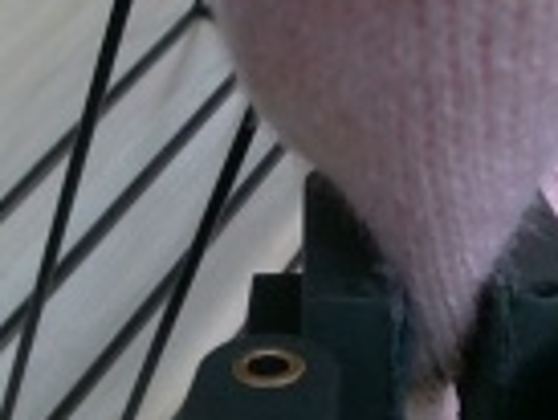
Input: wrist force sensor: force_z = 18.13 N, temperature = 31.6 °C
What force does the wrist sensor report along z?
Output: 18.13 N
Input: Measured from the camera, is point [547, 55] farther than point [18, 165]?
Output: No
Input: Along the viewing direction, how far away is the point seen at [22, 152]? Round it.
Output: 33 cm, roughly.
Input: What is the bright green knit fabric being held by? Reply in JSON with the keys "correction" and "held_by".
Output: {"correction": "The knit fabric is pink, not bright green.", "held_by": "the dark gripper jaws"}
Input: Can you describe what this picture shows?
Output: A close-up of pink ribbed knit fabric pinched between the dark jaws of a gripper, with thin black bars crossing a pale surface on the left.
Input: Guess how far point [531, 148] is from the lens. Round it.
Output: I'd say 8 cm.
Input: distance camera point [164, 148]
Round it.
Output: That's 33 cm.
